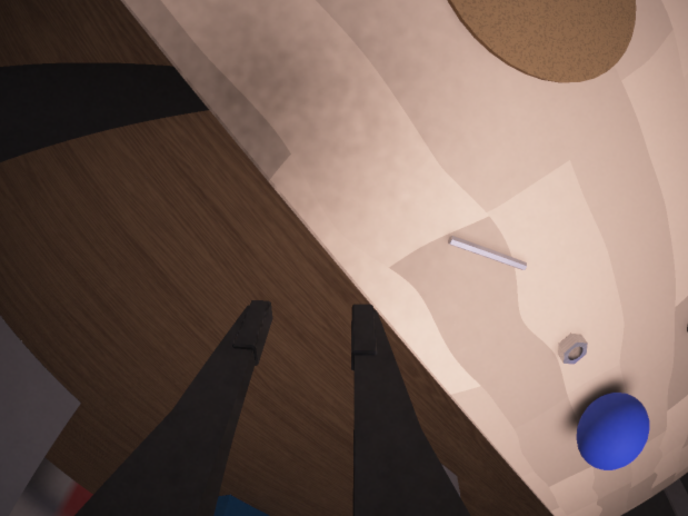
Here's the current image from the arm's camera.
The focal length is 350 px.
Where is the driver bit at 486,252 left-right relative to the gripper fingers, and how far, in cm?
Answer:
7.1cm right
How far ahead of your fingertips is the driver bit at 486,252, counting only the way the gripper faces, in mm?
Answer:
47mm
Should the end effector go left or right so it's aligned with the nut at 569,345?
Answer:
right
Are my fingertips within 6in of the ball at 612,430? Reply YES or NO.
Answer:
NO
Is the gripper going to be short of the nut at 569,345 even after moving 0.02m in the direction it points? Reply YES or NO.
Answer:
YES
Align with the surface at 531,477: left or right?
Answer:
right
